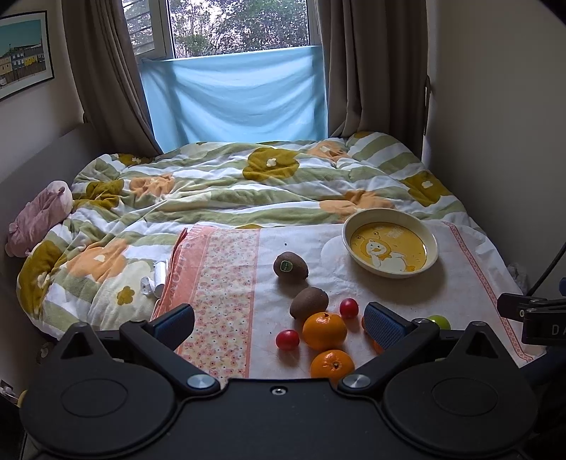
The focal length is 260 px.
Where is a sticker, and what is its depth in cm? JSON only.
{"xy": [286, 267], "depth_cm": 44.4}
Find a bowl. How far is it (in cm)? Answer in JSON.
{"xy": [378, 216], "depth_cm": 55.6}
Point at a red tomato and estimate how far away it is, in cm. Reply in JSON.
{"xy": [287, 339], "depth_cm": 35.5}
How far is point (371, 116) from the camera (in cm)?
123.4
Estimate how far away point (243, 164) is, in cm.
119.2
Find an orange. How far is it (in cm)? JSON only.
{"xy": [325, 331], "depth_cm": 33.8}
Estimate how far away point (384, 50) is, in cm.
102.0
